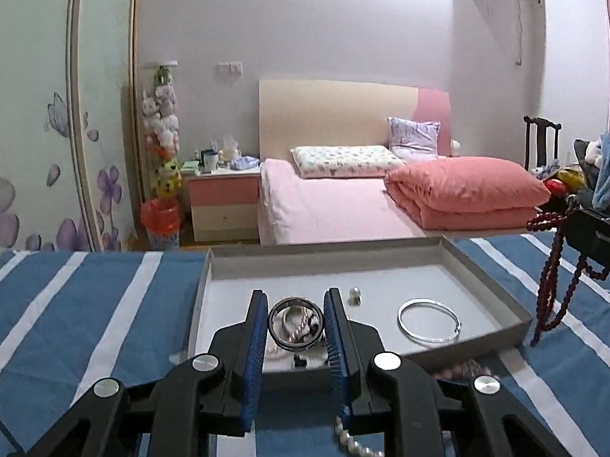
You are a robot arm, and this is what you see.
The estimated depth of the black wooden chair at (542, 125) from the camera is 208 centimetres.
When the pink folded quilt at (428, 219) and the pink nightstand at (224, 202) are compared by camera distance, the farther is the pink nightstand.
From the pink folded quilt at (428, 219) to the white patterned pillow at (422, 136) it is 118 centimetres.
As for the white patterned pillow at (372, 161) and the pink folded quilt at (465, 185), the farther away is the white patterned pillow.
